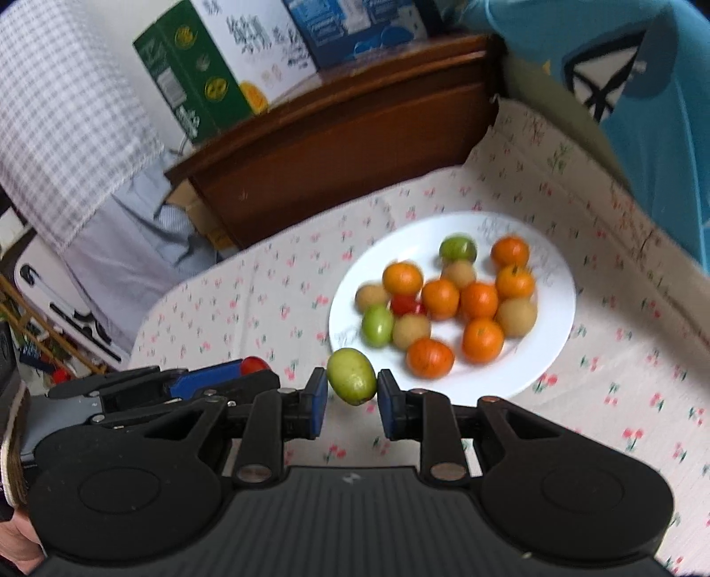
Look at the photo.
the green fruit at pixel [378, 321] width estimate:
2.4 centimeters
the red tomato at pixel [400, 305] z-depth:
25.6 centimeters
